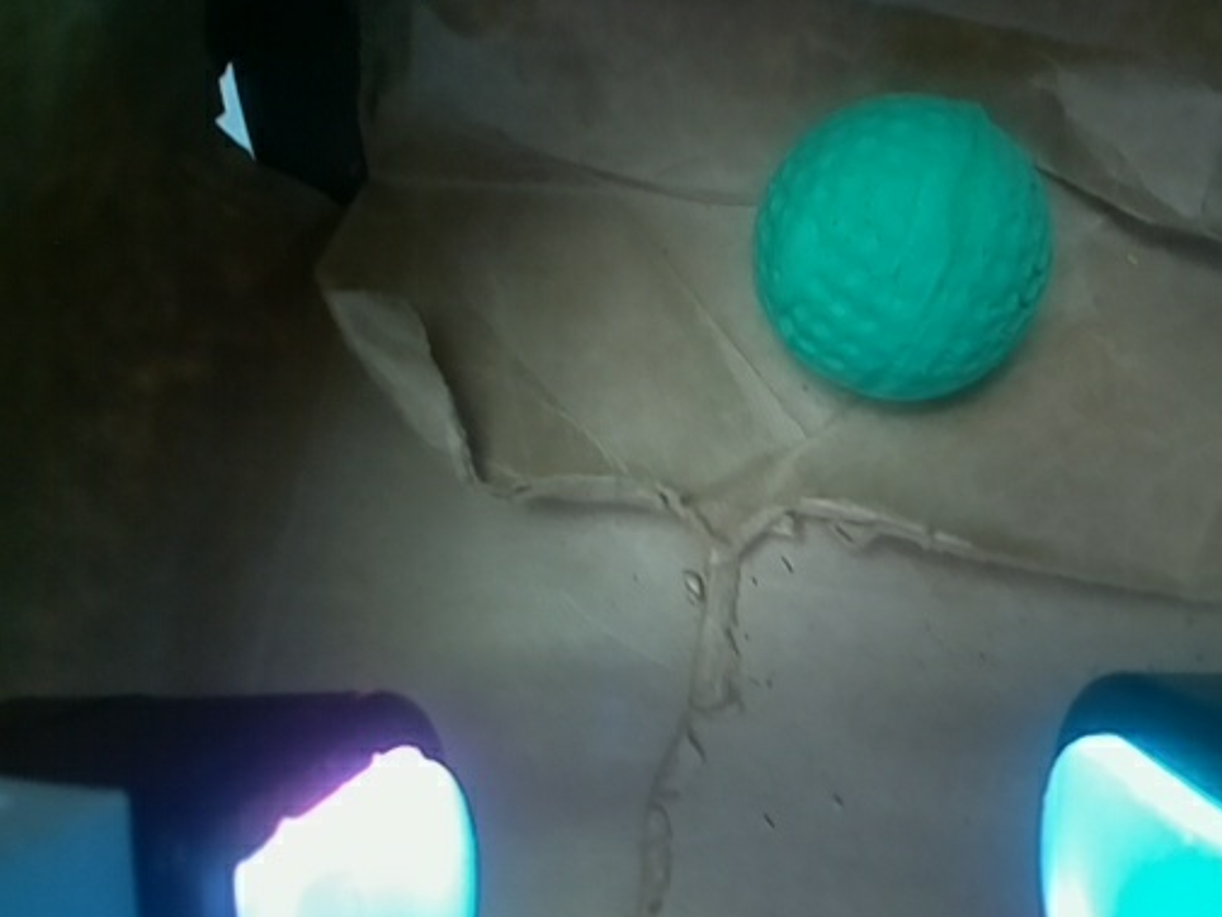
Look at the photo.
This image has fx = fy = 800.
Can the hand, opened 2 cm, get around the green ball? Nope
Work out how far the green ball is from the camera's viewpoint. Tell me briefly. I'd estimate 9.5 cm.
